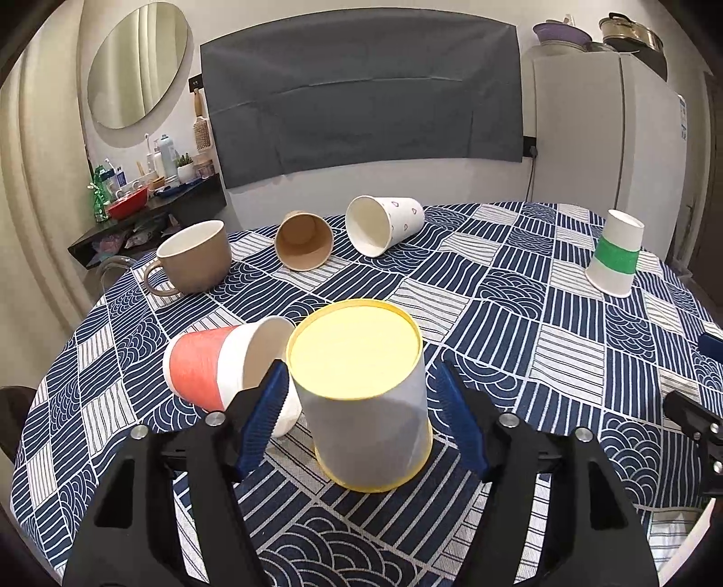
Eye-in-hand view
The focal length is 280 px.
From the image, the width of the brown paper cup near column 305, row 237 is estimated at 69 millimetres.
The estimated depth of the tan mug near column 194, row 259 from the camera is 278 millimetres.
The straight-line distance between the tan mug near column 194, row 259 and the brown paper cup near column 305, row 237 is 142 millimetres.
